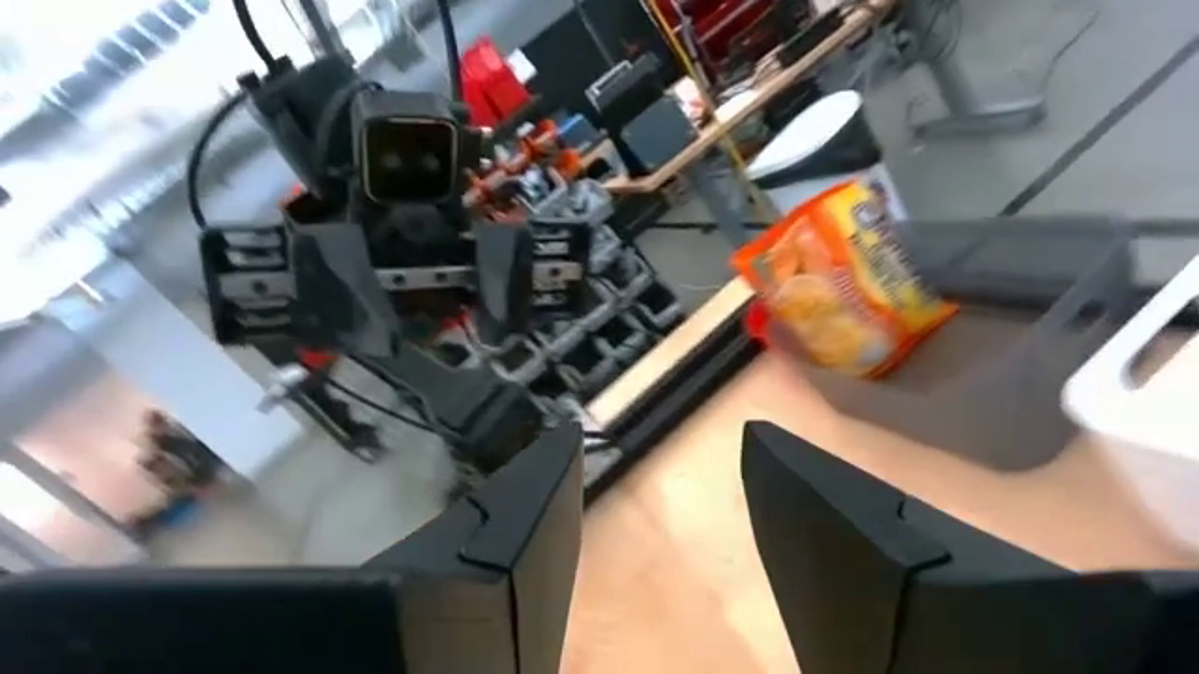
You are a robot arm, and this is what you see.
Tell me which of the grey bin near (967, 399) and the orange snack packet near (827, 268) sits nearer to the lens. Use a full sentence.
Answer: Of the orange snack packet near (827, 268) and the grey bin near (967, 399), the one nearer the lens is the grey bin.
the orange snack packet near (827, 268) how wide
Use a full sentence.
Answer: The width of the orange snack packet near (827, 268) is 10.4 centimetres.
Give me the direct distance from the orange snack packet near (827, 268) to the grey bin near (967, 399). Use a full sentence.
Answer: The segment joining the orange snack packet near (827, 268) and the grey bin near (967, 399) has a length of 15.2 centimetres.
